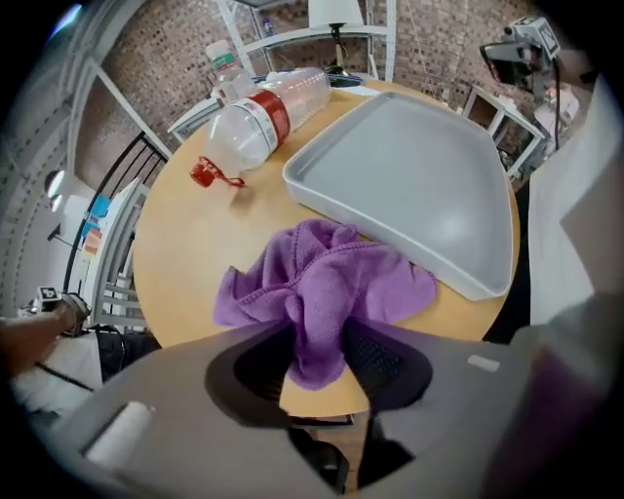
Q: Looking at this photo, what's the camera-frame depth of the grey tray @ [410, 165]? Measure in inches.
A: Around 6.2 in.
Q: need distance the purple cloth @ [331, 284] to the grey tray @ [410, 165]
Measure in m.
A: Straight line: 0.184 m.
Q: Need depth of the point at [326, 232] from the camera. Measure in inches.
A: About 4.7 in.
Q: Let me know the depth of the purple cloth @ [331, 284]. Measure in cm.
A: It's about 9.7 cm away.
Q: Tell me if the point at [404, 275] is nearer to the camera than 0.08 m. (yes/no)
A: no
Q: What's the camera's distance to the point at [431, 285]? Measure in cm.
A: I'd say 10.5 cm.
